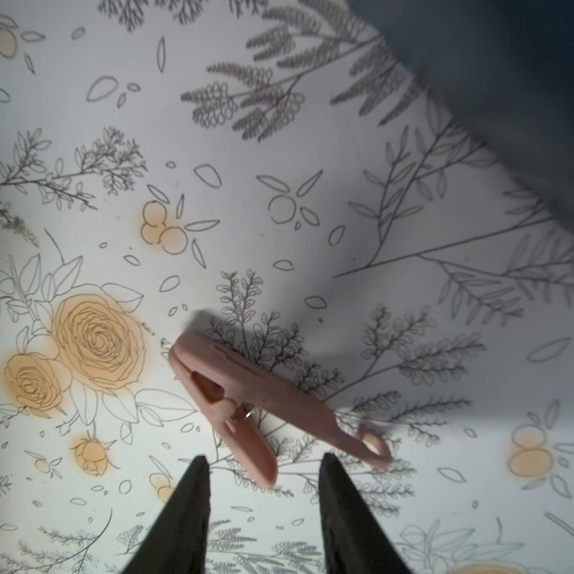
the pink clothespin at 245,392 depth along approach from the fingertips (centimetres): 1.6
